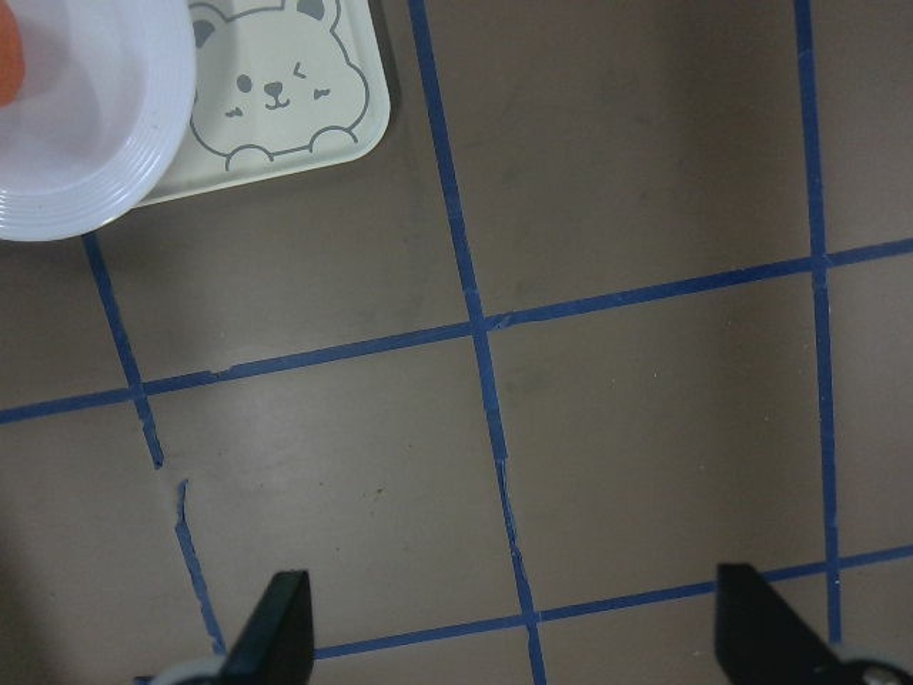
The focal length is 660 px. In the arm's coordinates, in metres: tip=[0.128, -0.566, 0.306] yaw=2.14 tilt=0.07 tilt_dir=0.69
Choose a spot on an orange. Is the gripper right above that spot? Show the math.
Orange: at (10, 42)
Going straight down, the gripper lands at: (473, 345)
Gap right in the picture ~ -0.278 m
Gap up in the picture ~ 0.198 m
Picture right, in the arm's axes = (cos(yaw), sin(yaw)) = (cos(2.14), sin(2.14)) = (-0.539, 0.842)
Picture up, in the arm's axes = (-sin(yaw), cos(yaw)) = (-0.842, -0.539)
Move = gap right * picture right + gap up * picture up = -0.278 * (-0.539, 0.842) + 0.198 * (-0.842, -0.539) = (-0.017, -0.341) m
New position = tip + move = (0.128, -0.566) + (-0.017, -0.341) = (0.111, -0.907) m
Distance to move = sqrt((-0.017)**2 + (-0.341)**2) = 0.341 m
Lined up (within 0.02 m)? 0.341 >= 0.02, so no
